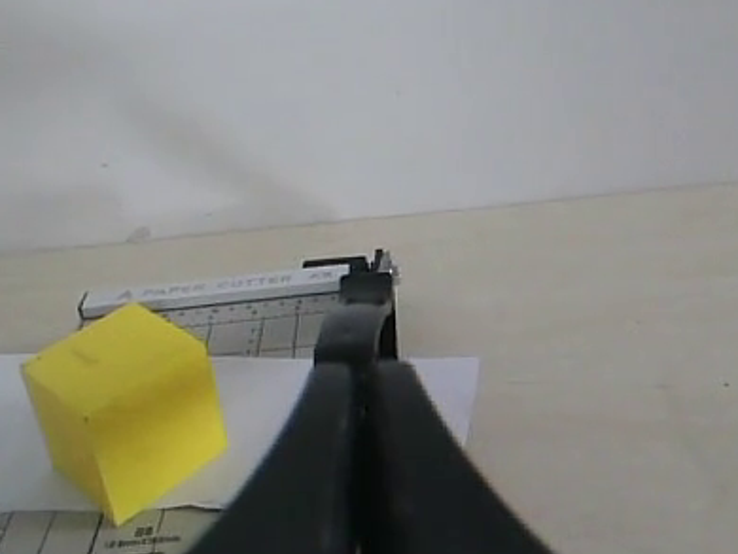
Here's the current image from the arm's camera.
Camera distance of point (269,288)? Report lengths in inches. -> 22.3
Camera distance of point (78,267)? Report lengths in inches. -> 27.9
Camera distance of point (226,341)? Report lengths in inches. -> 21.2
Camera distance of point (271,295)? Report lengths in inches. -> 22.4
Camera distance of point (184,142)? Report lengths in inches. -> 27.1
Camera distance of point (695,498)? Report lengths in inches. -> 18.0
